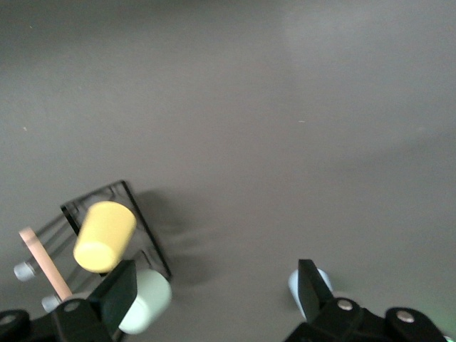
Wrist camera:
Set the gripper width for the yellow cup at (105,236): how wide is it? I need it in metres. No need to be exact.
0.07 m
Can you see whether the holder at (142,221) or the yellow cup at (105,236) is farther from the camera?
the holder
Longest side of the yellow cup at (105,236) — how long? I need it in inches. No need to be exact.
4 in
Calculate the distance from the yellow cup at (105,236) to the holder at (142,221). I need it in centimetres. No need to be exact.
15 cm
